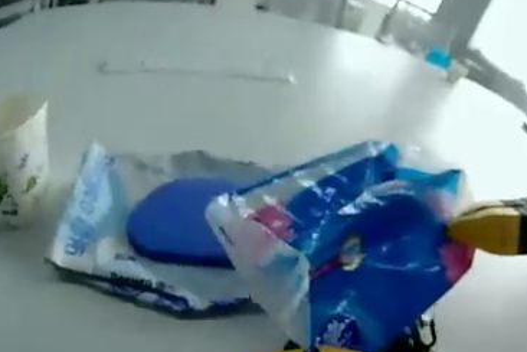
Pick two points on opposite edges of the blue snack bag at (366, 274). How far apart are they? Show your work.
True span ≈ 9.8 cm
Opposite edges: (319, 157), (392, 339)
Apparent span = √((392 − 319)² + (339 − 157)²) = 196 px
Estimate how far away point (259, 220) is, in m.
0.131
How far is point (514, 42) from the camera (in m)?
1.672
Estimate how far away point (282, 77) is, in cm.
44.3
